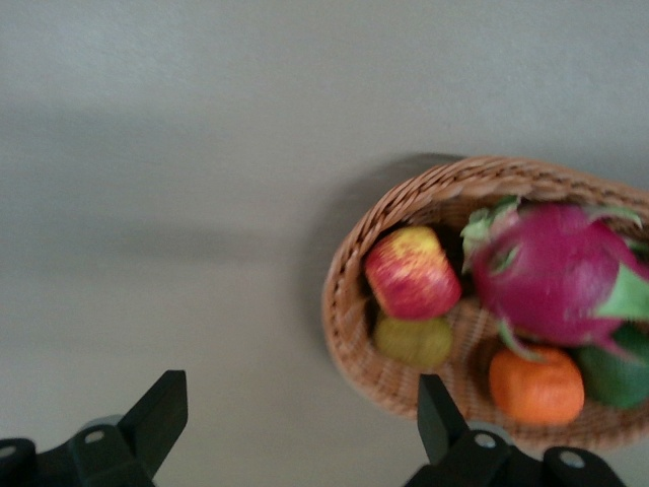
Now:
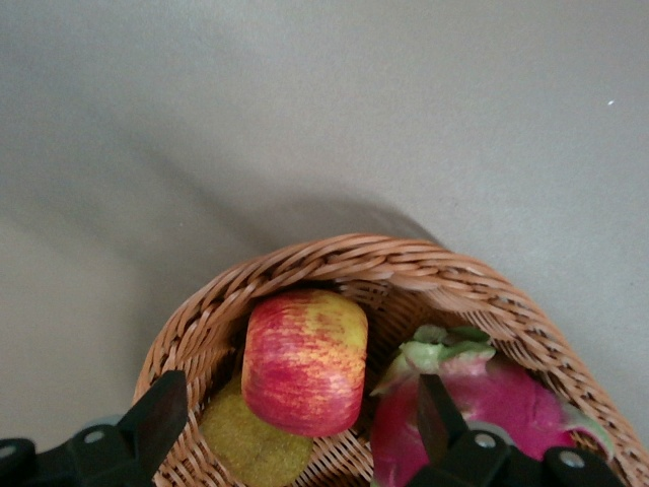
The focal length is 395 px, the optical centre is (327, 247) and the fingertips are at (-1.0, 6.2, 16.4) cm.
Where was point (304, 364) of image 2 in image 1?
[407, 274]
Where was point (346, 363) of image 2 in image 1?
[431, 261]
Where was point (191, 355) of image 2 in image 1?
[347, 310]
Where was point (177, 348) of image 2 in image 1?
[337, 309]
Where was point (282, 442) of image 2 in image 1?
[428, 330]
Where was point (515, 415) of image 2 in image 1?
[549, 232]
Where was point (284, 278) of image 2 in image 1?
[370, 236]
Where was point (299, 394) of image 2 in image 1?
[415, 292]
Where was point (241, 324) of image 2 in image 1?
[363, 277]
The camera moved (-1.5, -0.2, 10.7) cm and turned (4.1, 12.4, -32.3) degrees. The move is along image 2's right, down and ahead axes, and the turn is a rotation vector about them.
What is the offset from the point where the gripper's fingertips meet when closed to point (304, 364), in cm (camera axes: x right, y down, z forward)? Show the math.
Match in image 1: (407, 274)
Lens distortion: small
Corrected for the turn = (407, 274) rotated by (-4.1, -12.4, 32.3) degrees = (291, 316)
Shift in y = 316 - 364 = -48 px
Pixels from centre = 316 - 247 = 69 px
Depth = (focal length * move down - pixels from centre * move ahead) / shift = (395 * (-0.2) - 69 * 10.7) / (-48) = (-79 - 738.3) / (-48) = -817.3 / (-48) = 17.0 cm
Right of the camera = (x - centre x) * depth / focal length = (304 - 327) * 17.0 / 395 = -1.0 cm
Down from the camera = (y - centre y) * depth / focal length = (364 - 247) * 17.0 / 395 = 5.0 cm
Offset = (right, down, depth) - fingertips = (-1.0, 5.0, 17.0) - (-1.0, 6.2, 16.4) = (0.0, -1.2, 0.6) cm
Between the fingers? maybe
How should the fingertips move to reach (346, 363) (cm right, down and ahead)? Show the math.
Match in image 1: (431, 261)
Lens distortion: small
Corrected for the turn = (431, 261) rotated by (-4.1, -12.4, 32.3) degrees = (317, 317)
Shift in y = 317 - 363 = -46 px
Pixels from centre = 317 - 247 = 70 px
Depth = (focal length * move down - pixels from centre * move ahead) / shift = (395 * (-0.2) - 70 * 10.7) / (-46) = (-79 - 749) / (-46) = -828 / (-46) = 18.0 cm
Right of the camera = (x - centre x) * depth / focal length = (346 - 327) * 18.0 / 395 = 0.9 cm
Down from the camera = (y - centre y) * depth / focal length = (363 - 247) * 18.0 / 395 = 5.3 cm
Offset = (right, down, depth) - fingertips = (0.9, 5.3, 18.0) - (-1.0, 6.2, 16.4) = (1.9, -0.9, 1.6) cm
Between the fingers? no
